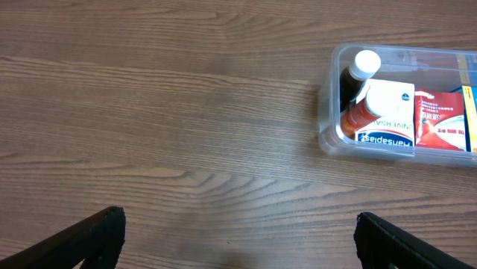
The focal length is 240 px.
Query: Please compute the straight-line distance between the white cap @ [365, 66] and the container @ [433, 68]. Tell me briefly.
Result: Estimated: 5.0 inches.
Query: Which is farther from the spot the photo was taken from, the white cap @ [365, 66] or the container @ [433, 68]? Answer in a sentence.
Result: The container sits farther back.
Query: Grasp planning: width of the white cap @ [365, 66]? Tell me briefly.
Result: Probably around 1.0 inches.
